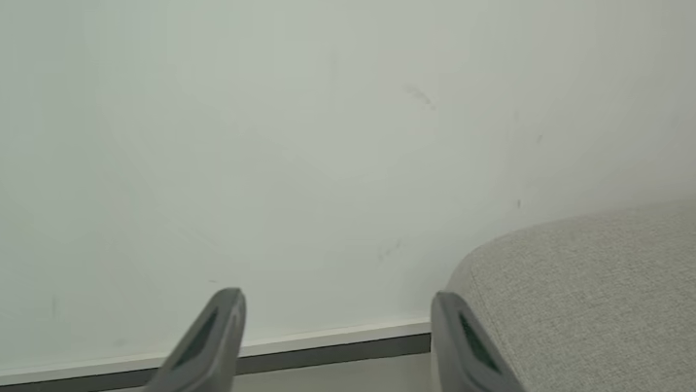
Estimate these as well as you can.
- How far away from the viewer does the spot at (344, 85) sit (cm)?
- Approx. 64.9cm.
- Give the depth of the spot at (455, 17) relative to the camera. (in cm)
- Approx. 62.0cm.
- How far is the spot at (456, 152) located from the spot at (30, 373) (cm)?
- Approx. 84.5cm.
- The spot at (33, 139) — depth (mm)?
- Approx. 676mm.
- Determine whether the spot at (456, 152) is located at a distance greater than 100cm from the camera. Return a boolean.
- False
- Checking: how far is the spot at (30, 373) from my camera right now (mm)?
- Approx. 818mm.
